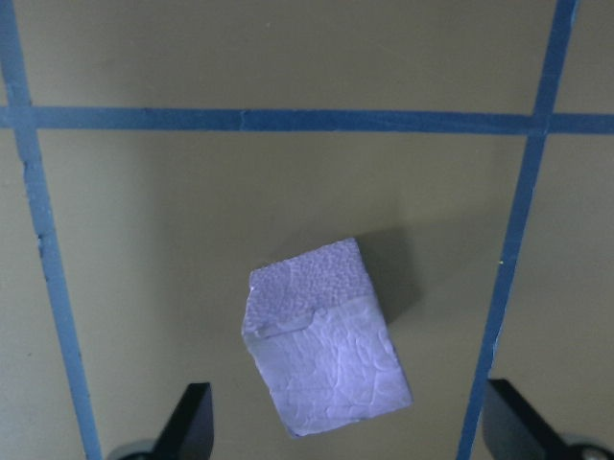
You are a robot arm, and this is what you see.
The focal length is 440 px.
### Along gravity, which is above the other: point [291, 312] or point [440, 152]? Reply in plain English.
The one that's higher is point [291, 312].

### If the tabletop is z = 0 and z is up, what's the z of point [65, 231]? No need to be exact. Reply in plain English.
Point [65, 231] is 0.00 meters above the tabletop.

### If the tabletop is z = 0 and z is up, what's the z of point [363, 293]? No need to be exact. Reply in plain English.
Relative to the tabletop, the height of point [363, 293] is 0.06 meters.

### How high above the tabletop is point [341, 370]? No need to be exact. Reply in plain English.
Relative to the tabletop, the height of point [341, 370] is 0.06 meters.

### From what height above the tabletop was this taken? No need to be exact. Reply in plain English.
The camera is 0.21 meters above the tabletop.

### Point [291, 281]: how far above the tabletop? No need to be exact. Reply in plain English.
Measured up from the tabletop, point [291, 281] is at 0.03 meters.

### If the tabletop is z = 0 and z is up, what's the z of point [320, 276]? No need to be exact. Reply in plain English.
Point [320, 276] is 0.03 meters above the tabletop.

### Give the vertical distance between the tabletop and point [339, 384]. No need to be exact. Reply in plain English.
Measured up from the tabletop, point [339, 384] is at 0.06 meters.

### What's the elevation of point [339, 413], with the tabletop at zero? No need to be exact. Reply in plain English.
Measured up from the tabletop, point [339, 413] is at 0.06 meters.

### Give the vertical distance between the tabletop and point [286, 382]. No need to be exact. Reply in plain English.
Relative to the tabletop, the height of point [286, 382] is 0.06 meters.

